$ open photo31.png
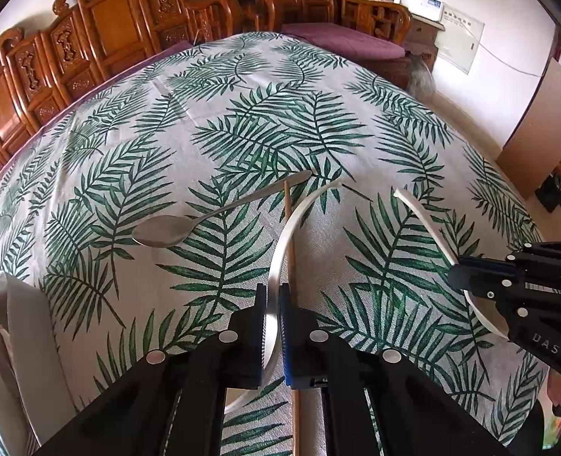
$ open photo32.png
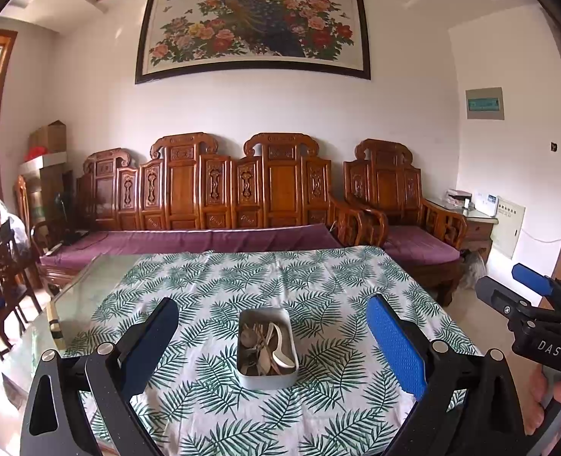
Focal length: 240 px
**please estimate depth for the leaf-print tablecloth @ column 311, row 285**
The leaf-print tablecloth @ column 311, row 285 lies at roughly 75.6 cm from the camera.

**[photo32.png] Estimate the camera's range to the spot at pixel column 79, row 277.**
The camera's distance to the spot at pixel column 79, row 277 comes out to 68.8 cm.

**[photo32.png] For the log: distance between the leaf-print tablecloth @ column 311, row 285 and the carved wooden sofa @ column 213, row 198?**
The segment joining the leaf-print tablecloth @ column 311, row 285 and the carved wooden sofa @ column 213, row 198 has a length of 106.3 cm.

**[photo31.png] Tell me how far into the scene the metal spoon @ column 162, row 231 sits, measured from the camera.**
The distance from the camera to the metal spoon @ column 162, row 231 is 16.0 cm.

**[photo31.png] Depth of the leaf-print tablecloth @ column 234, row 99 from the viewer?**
The z-distance from the camera to the leaf-print tablecloth @ column 234, row 99 is 25.2 cm.

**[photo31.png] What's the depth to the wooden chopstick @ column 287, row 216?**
The distance between the lens and the wooden chopstick @ column 287, row 216 is 16.7 cm.

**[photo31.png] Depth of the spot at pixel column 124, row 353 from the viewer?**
Measured from the camera, the spot at pixel column 124, row 353 is 11.6 cm away.

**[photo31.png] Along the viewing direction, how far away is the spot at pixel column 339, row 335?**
The spot at pixel column 339, row 335 sits 12.7 cm from the camera.

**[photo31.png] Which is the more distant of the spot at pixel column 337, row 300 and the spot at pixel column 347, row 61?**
Between the spot at pixel column 347, row 61 and the spot at pixel column 337, row 300, the one that lies farther from the camera is the spot at pixel column 347, row 61.

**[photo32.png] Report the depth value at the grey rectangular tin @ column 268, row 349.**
The grey rectangular tin @ column 268, row 349 appears at a camera distance of 47.2 cm.

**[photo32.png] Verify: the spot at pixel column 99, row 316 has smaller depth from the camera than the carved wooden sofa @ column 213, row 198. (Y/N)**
Y

